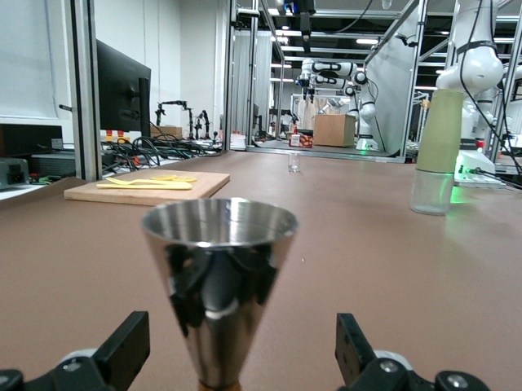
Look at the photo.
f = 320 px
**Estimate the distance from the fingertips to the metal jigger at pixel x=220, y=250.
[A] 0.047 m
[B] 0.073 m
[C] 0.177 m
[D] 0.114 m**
B

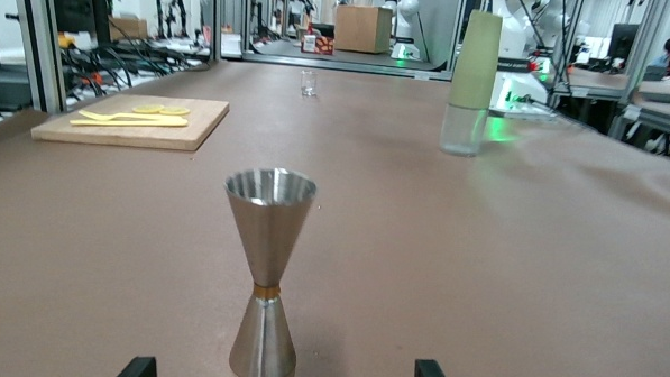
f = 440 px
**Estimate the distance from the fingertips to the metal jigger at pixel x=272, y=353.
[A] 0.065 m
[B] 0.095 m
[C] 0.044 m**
B

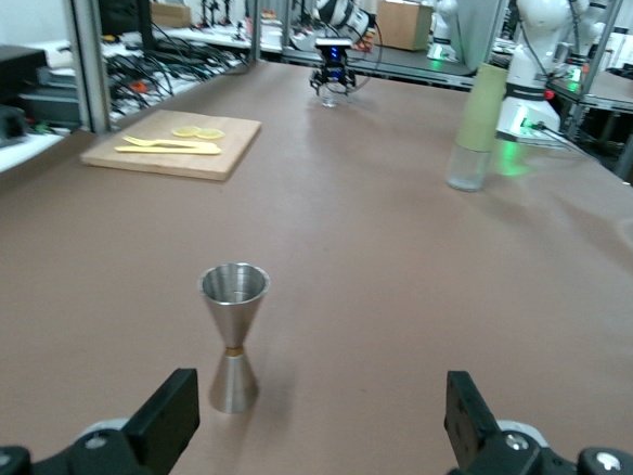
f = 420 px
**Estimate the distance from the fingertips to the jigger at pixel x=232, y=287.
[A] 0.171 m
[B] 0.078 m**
A

